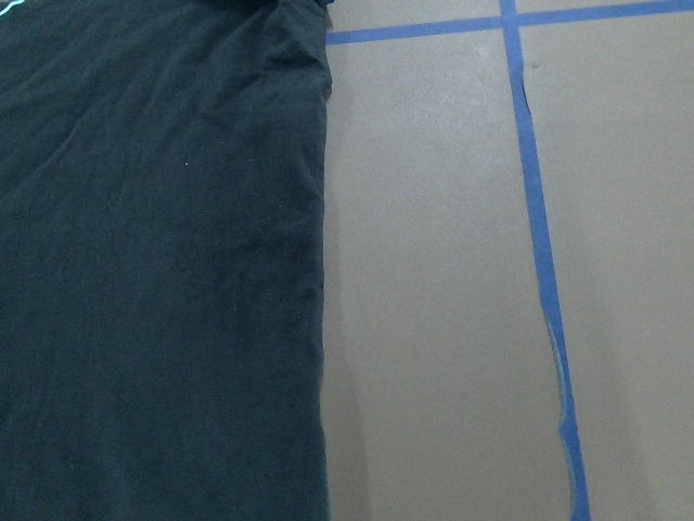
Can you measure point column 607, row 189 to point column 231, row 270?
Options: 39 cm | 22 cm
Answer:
22 cm
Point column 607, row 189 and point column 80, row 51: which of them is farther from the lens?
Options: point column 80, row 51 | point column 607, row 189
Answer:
point column 80, row 51
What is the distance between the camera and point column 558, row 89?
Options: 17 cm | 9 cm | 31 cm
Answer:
31 cm
